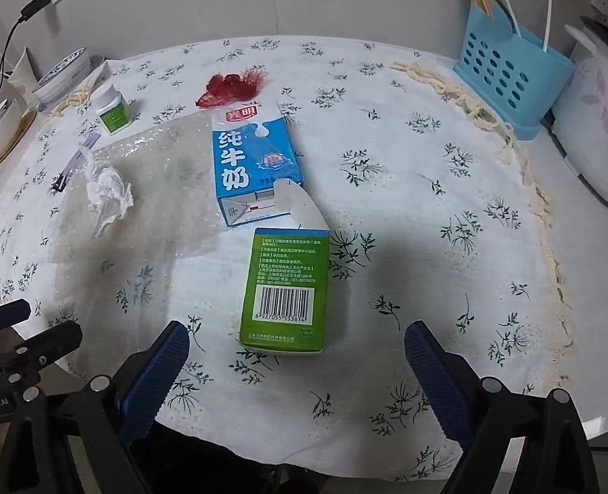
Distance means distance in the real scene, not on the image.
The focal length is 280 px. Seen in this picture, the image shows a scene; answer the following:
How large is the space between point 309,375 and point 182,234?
0.516 feet

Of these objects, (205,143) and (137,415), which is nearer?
(137,415)

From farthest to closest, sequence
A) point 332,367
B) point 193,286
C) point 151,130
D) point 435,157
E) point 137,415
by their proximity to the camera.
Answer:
point 151,130 → point 435,157 → point 193,286 → point 332,367 → point 137,415

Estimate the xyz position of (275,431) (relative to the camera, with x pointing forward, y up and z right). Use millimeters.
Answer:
(163, -126, -19)

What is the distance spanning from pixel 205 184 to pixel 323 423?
226 mm

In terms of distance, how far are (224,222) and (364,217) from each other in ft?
0.388

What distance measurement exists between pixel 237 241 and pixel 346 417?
15.8 cm

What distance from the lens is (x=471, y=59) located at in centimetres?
27.6

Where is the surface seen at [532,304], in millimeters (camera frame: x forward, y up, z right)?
(186, -50, 202)

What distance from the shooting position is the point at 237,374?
0.599 ft

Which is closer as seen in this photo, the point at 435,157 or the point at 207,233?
the point at 207,233

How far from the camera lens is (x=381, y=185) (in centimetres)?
24.3

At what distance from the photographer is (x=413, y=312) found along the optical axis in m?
0.195

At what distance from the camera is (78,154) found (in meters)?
0.296

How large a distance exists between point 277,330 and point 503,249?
0.210 meters

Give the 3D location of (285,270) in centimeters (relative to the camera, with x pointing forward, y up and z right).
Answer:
(16.3, -1.4, -1.1)

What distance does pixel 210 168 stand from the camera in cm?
26.1

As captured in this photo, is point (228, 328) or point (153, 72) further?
point (153, 72)

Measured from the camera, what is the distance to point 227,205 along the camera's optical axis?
203 mm

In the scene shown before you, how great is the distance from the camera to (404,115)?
283mm

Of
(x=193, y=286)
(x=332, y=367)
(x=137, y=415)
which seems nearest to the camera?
(x=137, y=415)

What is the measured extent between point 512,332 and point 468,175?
15.6 cm

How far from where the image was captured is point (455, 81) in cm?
29.3
